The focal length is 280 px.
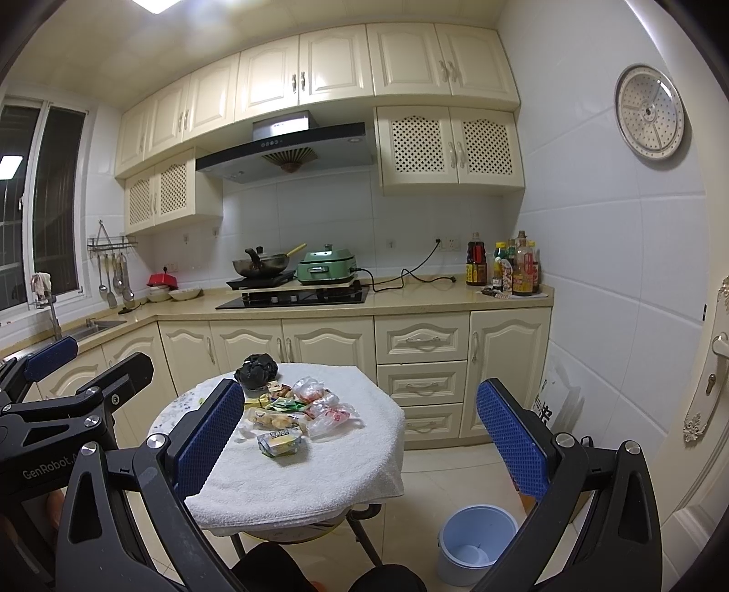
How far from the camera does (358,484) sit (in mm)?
373

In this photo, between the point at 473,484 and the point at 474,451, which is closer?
the point at 473,484

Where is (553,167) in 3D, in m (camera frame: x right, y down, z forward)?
(0.883, -0.600, 0.938)

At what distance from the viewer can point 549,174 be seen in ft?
3.24

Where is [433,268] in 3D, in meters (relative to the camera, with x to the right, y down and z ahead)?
(0.471, -0.192, 1.702)

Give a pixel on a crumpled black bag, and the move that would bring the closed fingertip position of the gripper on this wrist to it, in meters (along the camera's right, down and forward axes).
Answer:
(256, 370), offset (-0.256, 0.141, 0.528)

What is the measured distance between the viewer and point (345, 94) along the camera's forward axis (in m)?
1.21

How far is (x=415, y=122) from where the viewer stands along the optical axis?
1.29m

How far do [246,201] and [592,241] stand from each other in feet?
6.49

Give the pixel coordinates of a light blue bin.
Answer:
(476, 542)

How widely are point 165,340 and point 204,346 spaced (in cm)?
30.9

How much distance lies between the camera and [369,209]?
5.506 feet

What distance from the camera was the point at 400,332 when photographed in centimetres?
117.5

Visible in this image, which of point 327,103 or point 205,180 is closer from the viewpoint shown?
point 327,103

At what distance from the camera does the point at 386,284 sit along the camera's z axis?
5.316 feet

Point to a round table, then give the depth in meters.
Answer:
[283, 492], 0.350 meters

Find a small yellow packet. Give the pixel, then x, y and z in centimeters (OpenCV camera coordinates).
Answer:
(279, 444), at (-13.8, 25.3, 43.0)

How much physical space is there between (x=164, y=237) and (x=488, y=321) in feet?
7.69

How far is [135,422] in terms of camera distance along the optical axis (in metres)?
1.12

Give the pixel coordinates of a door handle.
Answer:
(722,351)

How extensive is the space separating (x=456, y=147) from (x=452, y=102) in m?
0.29
